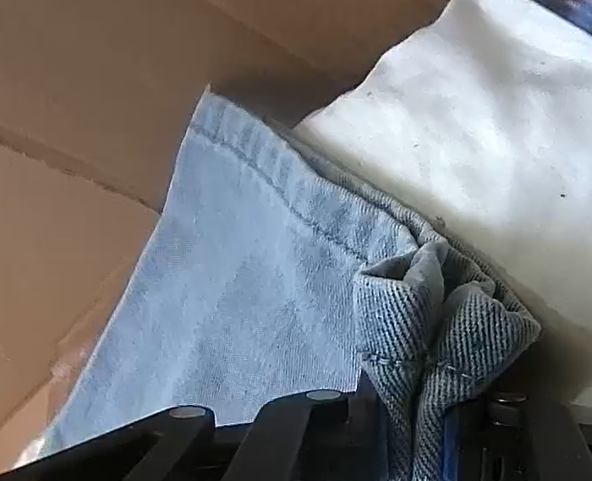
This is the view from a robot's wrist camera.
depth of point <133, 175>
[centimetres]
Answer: 29.1 centimeters
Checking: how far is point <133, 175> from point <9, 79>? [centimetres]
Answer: 7.6 centimeters
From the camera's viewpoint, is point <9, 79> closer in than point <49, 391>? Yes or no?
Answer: Yes
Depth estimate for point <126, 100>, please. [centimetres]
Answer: 25.8 centimeters
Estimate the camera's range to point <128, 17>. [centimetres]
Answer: 22.7 centimeters
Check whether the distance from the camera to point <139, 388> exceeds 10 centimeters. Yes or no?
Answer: Yes
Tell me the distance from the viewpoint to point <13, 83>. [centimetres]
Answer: 24.6 centimeters
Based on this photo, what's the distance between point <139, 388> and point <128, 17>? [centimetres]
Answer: 14.4 centimeters
